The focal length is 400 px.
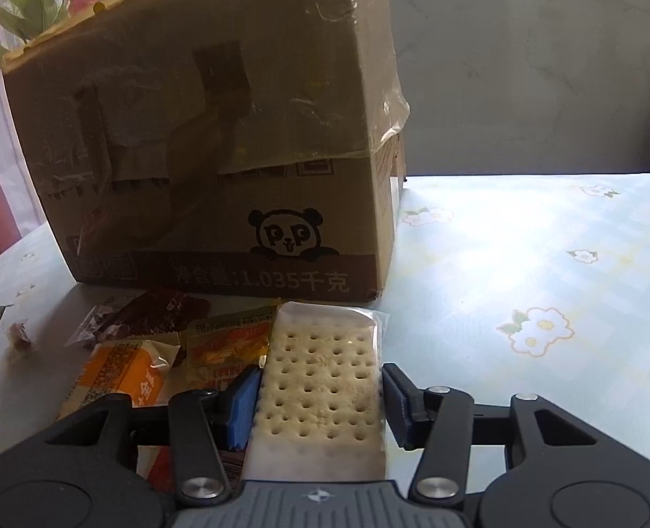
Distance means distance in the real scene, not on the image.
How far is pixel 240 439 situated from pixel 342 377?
0.041 metres

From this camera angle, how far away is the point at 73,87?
0.213 meters

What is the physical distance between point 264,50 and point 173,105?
65mm

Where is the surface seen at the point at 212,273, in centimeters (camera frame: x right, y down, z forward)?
(-7.8, 0.6, 27.1)

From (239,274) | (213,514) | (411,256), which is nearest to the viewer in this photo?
(213,514)

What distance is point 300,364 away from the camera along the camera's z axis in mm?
132

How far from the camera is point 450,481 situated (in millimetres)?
58

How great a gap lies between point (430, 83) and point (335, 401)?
1.435 m

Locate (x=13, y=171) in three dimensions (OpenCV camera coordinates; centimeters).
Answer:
(-53.2, -16.4, 52.2)

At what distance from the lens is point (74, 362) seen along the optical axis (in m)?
0.236

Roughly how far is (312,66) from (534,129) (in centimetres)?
149.5

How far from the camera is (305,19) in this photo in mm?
164

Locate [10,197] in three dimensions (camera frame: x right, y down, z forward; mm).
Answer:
(-533, -117, 522)

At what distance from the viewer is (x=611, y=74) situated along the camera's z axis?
1159 millimetres

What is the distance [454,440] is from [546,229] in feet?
0.932

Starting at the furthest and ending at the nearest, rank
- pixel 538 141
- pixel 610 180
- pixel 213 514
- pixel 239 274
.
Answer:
pixel 538 141 > pixel 610 180 > pixel 239 274 > pixel 213 514

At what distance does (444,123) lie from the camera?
1.390 meters

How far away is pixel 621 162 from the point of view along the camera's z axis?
1.337 m

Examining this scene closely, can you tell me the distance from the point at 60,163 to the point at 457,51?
1375mm

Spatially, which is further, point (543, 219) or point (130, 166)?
point (543, 219)

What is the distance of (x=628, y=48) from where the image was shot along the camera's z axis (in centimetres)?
108.1

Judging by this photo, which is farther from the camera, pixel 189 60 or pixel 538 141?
pixel 538 141

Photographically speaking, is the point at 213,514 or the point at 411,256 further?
the point at 411,256
